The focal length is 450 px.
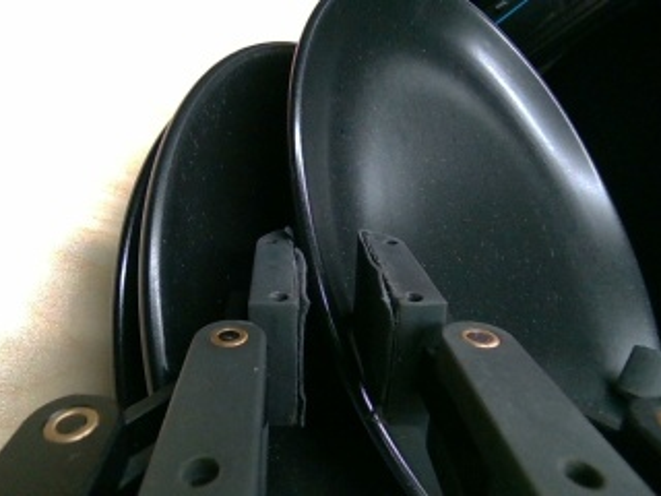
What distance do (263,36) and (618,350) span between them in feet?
0.71

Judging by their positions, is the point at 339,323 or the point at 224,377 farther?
the point at 339,323

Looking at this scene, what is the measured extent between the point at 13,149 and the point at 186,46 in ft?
0.28

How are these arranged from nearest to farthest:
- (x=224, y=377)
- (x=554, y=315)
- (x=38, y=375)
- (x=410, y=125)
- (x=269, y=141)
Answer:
(x=224, y=377)
(x=38, y=375)
(x=269, y=141)
(x=410, y=125)
(x=554, y=315)

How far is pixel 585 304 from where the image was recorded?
0.21 m

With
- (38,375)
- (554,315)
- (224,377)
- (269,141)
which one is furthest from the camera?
(554,315)

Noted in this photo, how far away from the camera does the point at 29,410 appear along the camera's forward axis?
83mm

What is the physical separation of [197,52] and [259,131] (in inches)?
3.37

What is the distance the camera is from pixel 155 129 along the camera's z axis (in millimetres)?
137

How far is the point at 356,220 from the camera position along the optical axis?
0.14 m

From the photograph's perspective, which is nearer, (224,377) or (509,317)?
(224,377)

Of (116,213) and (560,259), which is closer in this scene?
(116,213)

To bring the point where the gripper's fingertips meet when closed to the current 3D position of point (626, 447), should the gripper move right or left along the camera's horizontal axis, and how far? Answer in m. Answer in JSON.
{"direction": "right", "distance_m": 0.036}

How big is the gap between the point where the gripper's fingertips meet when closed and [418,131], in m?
0.10

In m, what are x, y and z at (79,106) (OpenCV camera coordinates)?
(-0.071, -0.040, 0.120)

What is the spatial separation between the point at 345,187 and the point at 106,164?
2.74 inches

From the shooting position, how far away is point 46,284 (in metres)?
0.10

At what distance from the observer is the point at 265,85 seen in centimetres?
11.3

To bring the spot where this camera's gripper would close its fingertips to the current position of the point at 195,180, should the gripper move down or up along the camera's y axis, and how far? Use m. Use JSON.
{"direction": "up", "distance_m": 0.020}

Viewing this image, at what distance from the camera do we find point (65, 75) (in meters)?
0.12

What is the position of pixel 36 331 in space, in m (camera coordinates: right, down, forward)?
(-0.062, 0.018, 0.089)

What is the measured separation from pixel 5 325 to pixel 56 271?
0.02 meters

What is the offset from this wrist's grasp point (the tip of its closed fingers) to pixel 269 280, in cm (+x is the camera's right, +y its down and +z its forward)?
(-1.0, -0.2, -3.3)

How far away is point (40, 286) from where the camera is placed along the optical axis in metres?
0.09

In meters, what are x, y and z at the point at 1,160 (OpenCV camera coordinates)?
(-0.077, -0.021, 0.098)

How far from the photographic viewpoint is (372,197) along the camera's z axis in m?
0.15
